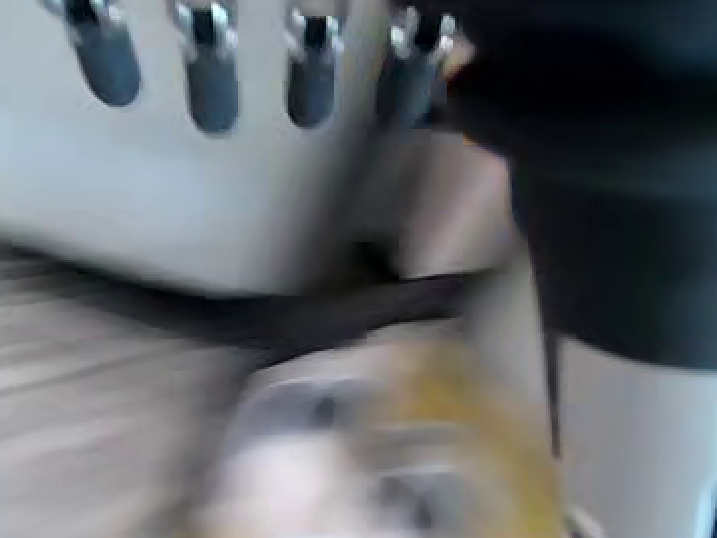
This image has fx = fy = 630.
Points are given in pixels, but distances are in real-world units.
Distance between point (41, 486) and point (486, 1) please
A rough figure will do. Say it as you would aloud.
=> eight hundred forty-four millimetres
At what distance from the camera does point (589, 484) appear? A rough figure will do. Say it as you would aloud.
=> one hundred nineteen millimetres
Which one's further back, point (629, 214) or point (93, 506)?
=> point (93, 506)
